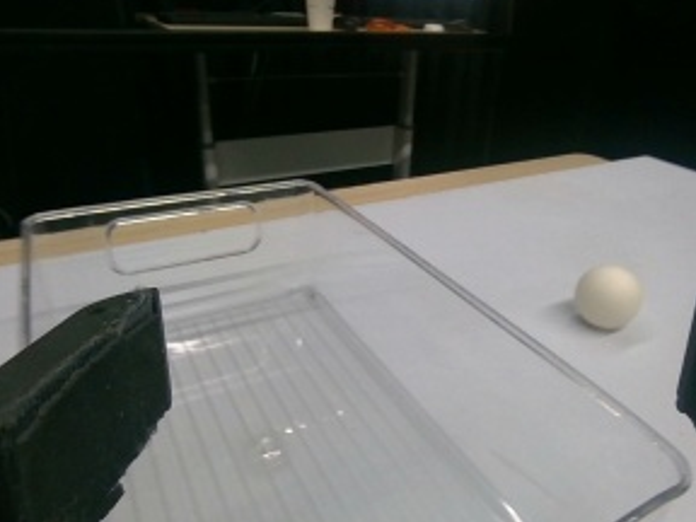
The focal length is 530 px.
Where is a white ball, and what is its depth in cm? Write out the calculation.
Location: (610, 291)
Opposite edges: (576, 298), (641, 298)
Size in pixels = 641 - 576 = 65 px
Real size ≈ 3.8 cm
Distance = focal length * real size / size in pixels = 530 * 3.8 / 65 = 31.0 cm
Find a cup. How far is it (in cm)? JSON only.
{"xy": [317, 10], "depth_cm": 130.6}
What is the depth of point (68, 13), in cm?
136.1
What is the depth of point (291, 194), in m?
0.32
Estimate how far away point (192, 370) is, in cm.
28.4
